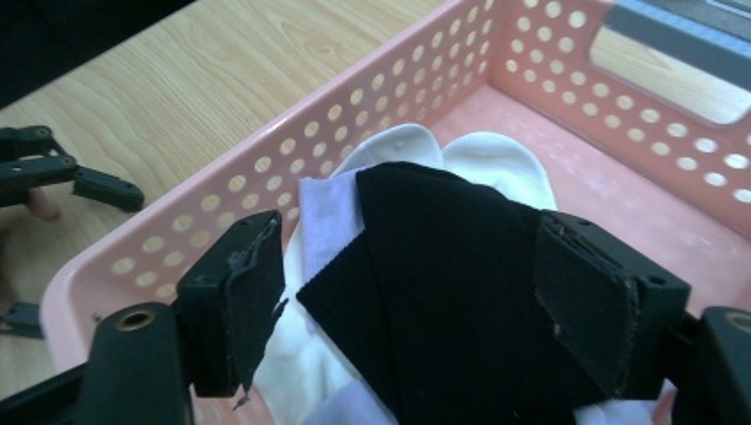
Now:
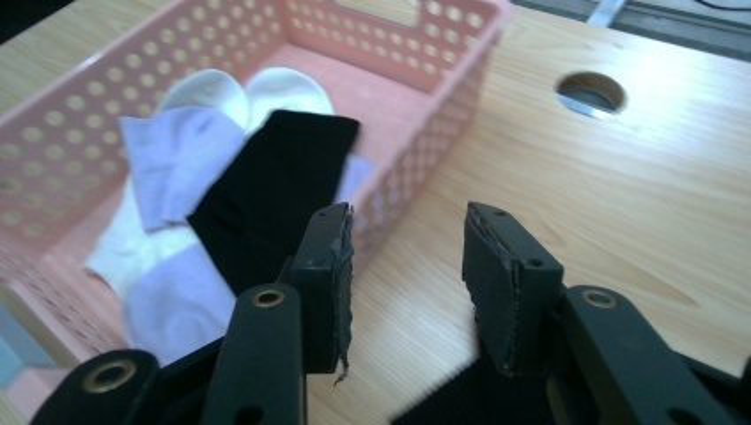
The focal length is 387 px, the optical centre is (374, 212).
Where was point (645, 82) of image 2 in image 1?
out of view
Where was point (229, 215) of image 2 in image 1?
[422, 341]
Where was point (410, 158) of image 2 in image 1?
out of view
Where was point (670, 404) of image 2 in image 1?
on the gripper
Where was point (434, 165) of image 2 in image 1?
hidden
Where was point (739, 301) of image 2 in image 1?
out of view
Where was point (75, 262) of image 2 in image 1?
hidden
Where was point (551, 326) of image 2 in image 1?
on the gripper
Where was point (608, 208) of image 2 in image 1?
out of view
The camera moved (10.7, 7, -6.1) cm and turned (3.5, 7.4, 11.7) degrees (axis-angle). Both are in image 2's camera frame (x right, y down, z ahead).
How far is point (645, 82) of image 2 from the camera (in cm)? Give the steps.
Same point in image 1: out of view, so can't triangulate
Estimated depth ≈ 29.3 cm
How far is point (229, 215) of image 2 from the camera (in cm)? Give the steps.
Same point in image 1: (422, 341)
Lens distortion: small
With the camera's turn undone = (422, 341) rotated by (-3.5, -7.4, -11.7) degrees = (400, 358)
Shift in x = 400 − 229 = 171 px
Pixels from centre = 400 − 374 = 26 px
Depth = (focal length × move right − pixels from centre × move ahead) / shift = (387 × 10.7 − 26 × (-6.1)) / 171 = (4140.9 − (-158.6)) / 171 = 4299.5 / 171 = 25.1 cm
